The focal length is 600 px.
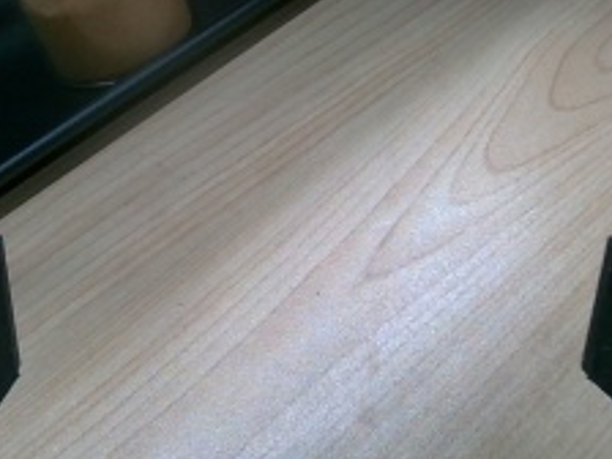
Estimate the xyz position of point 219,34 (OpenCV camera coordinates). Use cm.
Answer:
(-3.8, -8.5, 25.6)

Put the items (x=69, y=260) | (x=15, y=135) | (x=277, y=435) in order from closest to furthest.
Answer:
1. (x=277, y=435)
2. (x=69, y=260)
3. (x=15, y=135)

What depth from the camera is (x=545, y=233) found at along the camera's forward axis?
0.18m

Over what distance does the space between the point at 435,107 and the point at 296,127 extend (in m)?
0.05

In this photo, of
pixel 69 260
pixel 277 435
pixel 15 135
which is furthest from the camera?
pixel 15 135

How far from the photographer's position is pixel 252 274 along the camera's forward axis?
18.0 centimetres

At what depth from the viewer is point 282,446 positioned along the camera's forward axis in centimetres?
14.5

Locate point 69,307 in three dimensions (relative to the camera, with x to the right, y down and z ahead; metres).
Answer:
(-0.075, 0.025, 0.181)

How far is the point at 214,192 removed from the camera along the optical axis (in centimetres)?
20.5

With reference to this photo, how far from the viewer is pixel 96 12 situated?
0.23 m

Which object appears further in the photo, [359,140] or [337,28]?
[337,28]

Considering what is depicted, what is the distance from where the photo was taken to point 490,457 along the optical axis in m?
0.14

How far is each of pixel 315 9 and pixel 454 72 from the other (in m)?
0.08

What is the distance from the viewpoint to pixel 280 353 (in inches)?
6.36

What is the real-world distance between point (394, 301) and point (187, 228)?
7.3cm

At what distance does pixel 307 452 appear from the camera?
14.4cm

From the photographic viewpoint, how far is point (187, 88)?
0.826ft

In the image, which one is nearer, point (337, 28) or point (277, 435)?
point (277, 435)

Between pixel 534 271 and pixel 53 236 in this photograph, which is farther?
pixel 53 236

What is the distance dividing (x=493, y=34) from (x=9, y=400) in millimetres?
217

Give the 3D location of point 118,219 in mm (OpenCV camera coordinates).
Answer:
(-66, -3, 203)

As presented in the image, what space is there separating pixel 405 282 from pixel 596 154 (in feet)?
0.25
